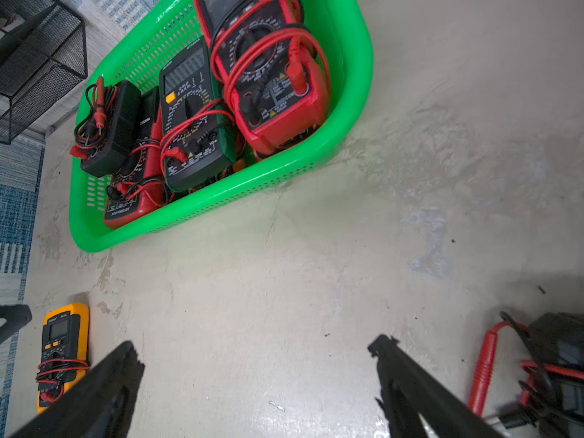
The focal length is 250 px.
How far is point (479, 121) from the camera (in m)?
0.21
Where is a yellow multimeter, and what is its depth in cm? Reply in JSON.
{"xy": [64, 365], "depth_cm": 37.7}
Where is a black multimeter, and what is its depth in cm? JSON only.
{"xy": [205, 142], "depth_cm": 24.2}
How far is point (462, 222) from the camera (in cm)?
20.1
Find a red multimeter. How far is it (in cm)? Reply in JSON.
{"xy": [264, 46], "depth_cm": 18.7}
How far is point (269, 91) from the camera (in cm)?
19.6
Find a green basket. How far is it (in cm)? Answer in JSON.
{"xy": [169, 28], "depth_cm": 32.4}
